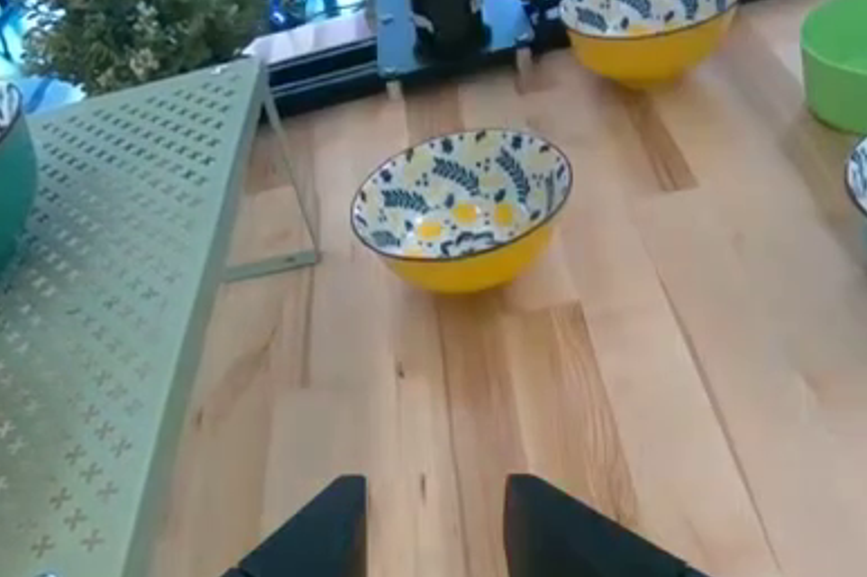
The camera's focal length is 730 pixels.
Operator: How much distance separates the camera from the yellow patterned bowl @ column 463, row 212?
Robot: 44.9 centimetres
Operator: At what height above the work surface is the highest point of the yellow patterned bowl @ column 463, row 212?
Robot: 5.4 centimetres
